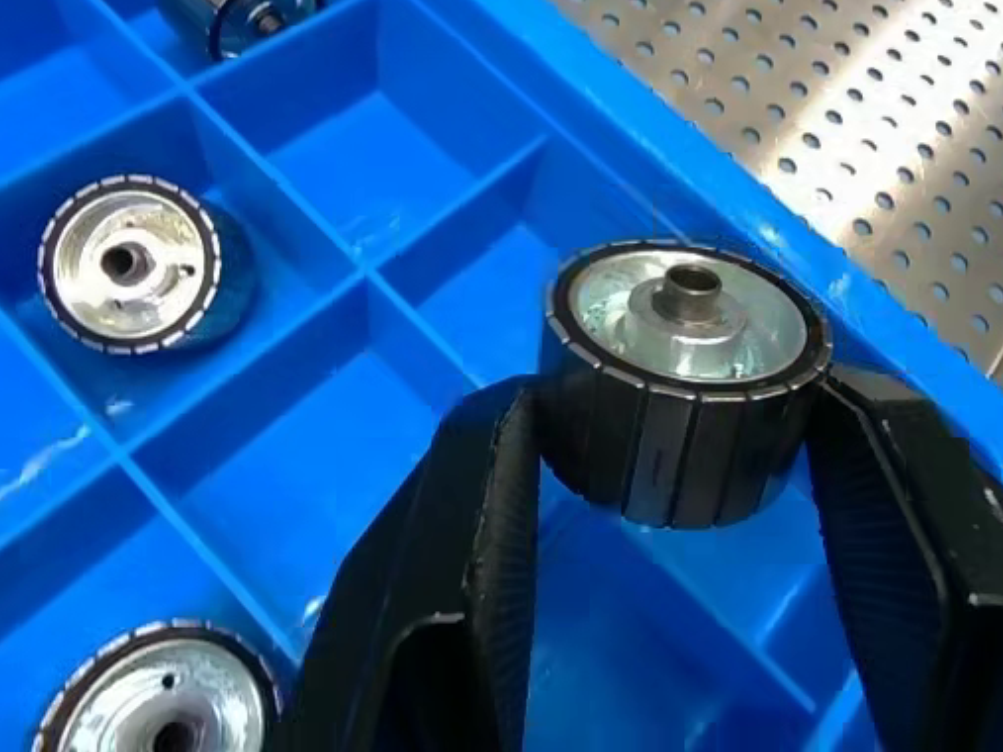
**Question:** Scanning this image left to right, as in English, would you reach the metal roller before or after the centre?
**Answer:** After

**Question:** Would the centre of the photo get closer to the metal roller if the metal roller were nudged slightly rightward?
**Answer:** No

